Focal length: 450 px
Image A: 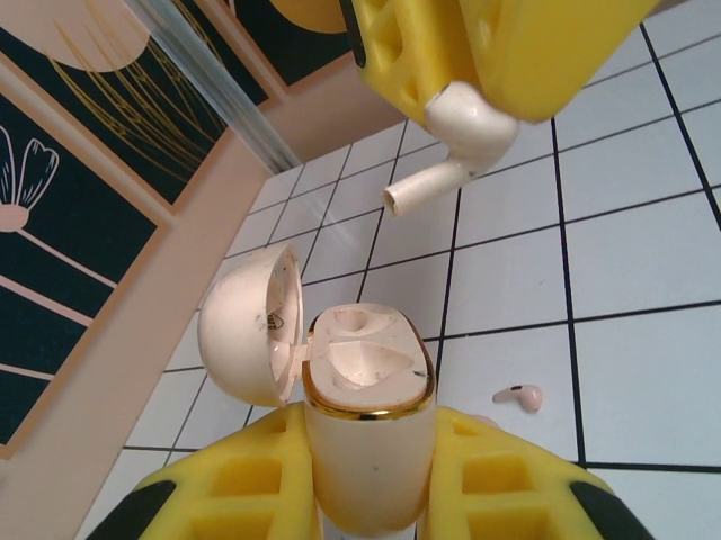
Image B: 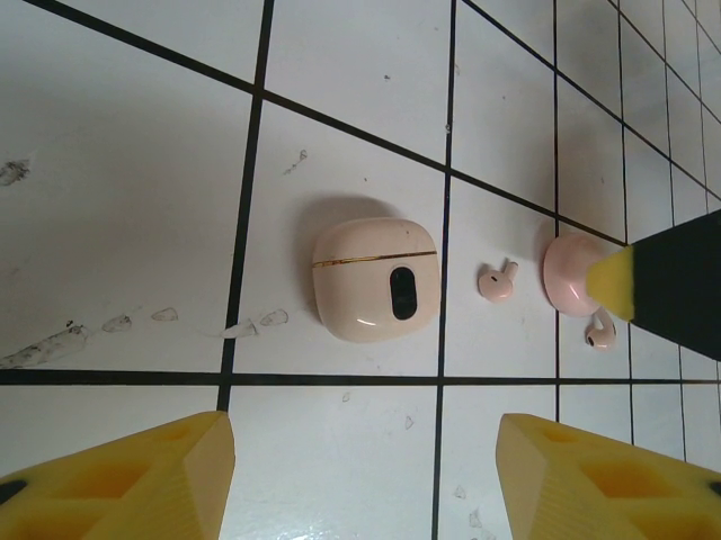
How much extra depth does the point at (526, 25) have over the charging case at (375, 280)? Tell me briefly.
Approximately 12.1 centimetres.
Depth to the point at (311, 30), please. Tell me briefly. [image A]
Maybe 66.0 centimetres.
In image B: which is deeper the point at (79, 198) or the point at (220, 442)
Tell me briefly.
The point at (79, 198), I'd say.
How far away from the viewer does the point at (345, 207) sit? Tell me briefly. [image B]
Looks like 17.7 centimetres.
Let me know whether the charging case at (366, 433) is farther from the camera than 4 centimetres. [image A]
yes
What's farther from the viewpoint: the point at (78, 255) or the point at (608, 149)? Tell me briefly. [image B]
The point at (608, 149), by depth.
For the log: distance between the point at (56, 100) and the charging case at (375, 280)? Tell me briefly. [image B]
The distance is about 10.6 centimetres.
